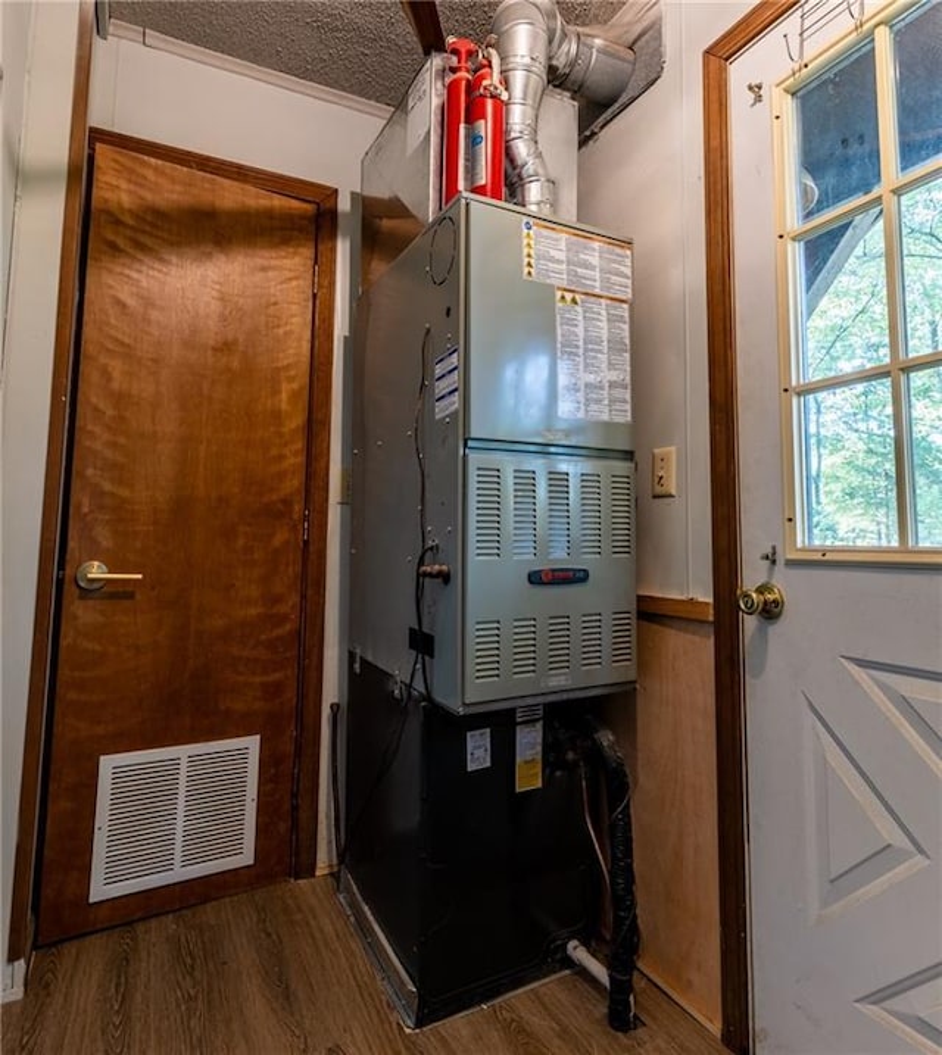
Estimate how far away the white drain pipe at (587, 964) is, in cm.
152.2
